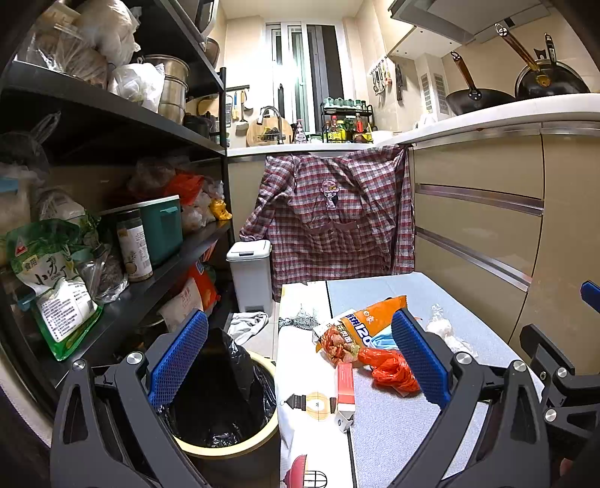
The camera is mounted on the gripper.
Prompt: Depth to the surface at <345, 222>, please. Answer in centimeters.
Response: Roughly 112.8 centimeters.

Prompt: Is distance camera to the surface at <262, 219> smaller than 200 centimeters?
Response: Yes

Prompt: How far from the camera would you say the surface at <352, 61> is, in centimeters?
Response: 151.2 centimeters, roughly.

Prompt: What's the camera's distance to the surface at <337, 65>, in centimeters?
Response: Looks like 157.0 centimeters.

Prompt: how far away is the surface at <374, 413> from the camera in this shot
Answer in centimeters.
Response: Looks like 27.4 centimeters.

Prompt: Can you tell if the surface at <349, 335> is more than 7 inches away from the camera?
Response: Yes

